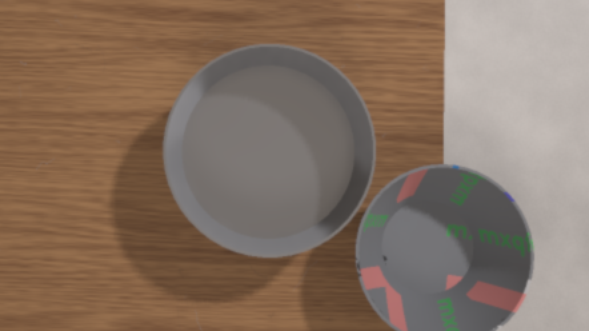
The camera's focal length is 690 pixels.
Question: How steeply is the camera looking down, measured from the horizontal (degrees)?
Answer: 87 deg

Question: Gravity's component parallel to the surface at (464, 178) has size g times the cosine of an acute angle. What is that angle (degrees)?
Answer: 26 deg

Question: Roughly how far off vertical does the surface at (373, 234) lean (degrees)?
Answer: 28 deg

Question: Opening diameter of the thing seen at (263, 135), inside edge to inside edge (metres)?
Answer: 0.098 m

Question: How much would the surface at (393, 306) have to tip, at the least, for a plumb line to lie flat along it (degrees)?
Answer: 27 deg

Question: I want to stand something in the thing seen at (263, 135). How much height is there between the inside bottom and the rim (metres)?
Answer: 0.035 m

